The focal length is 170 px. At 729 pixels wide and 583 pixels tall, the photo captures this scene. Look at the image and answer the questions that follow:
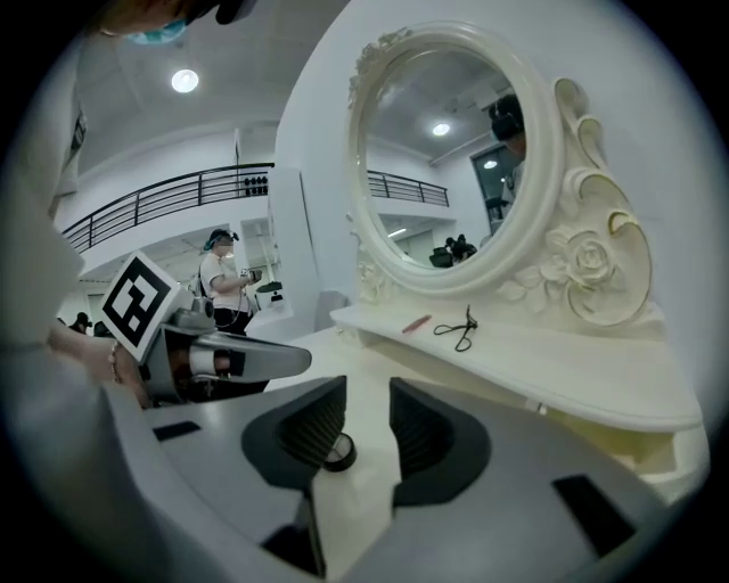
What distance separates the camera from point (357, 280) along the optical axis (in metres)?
0.589

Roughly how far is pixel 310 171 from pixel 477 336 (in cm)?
125.8

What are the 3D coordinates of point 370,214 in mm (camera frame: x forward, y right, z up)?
(494, 10, 240)

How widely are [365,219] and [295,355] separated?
449mm

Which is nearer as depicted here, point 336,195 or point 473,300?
point 473,300

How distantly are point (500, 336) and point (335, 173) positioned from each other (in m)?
0.841

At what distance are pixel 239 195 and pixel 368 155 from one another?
372.6 centimetres

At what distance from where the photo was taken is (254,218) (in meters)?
2.701

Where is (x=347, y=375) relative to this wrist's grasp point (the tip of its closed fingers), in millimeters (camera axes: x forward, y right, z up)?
(244, -36, -125)

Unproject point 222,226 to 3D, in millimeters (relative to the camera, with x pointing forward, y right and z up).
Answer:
(2433, -2609, 1216)

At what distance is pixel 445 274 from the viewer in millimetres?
294

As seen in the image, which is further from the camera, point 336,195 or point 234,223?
point 234,223

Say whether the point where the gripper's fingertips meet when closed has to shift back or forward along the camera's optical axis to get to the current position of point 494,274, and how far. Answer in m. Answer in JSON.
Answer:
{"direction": "forward", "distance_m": 0.113}

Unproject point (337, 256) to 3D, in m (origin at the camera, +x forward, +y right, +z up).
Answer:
(0.849, -0.151, 0.186)

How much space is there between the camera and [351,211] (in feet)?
1.695

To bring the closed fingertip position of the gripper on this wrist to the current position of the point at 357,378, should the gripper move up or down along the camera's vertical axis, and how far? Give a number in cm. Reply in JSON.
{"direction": "down", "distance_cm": 12.3}

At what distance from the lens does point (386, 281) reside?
1.552 feet

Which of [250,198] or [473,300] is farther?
[250,198]

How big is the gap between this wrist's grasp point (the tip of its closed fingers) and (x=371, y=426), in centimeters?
17.1

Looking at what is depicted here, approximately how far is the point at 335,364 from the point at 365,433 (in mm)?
221

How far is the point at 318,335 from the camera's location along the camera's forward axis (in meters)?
0.653

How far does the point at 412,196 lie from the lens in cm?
37.6

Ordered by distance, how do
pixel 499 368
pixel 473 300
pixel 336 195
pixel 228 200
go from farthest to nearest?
pixel 228 200, pixel 336 195, pixel 473 300, pixel 499 368

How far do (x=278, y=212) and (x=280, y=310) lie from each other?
0.892 m

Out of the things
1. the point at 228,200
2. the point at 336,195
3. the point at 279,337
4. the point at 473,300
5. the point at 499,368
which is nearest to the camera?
the point at 499,368

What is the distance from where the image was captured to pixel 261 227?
3.010 m

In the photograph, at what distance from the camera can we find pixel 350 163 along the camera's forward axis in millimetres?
463
